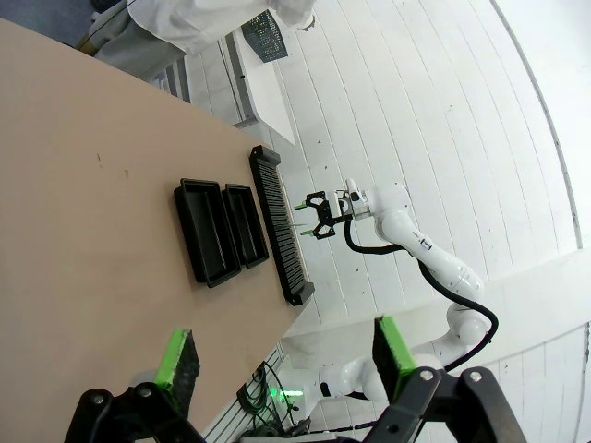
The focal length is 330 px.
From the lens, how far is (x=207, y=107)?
2356mm

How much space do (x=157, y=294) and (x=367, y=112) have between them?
1.970 meters

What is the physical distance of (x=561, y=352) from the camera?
1.628 m

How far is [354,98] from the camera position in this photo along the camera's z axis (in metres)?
2.110

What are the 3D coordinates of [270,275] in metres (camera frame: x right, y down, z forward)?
(-0.063, 0.132, 0.872)

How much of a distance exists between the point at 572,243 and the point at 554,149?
0.640 m

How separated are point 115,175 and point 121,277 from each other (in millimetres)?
142

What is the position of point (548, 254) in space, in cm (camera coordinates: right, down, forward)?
(165.3, 18.7, 171.4)

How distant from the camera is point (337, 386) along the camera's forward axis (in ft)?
3.223

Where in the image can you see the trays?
(205, 232)

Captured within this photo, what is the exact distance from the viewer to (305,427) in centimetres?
106.0

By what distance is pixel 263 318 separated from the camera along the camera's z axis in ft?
2.496

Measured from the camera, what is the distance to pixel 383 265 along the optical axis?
204.8cm

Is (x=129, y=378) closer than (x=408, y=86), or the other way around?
(x=129, y=378)

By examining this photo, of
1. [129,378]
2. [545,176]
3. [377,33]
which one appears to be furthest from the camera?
[377,33]

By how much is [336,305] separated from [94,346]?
75.49 inches

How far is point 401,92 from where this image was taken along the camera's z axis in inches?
79.79

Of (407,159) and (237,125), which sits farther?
(407,159)
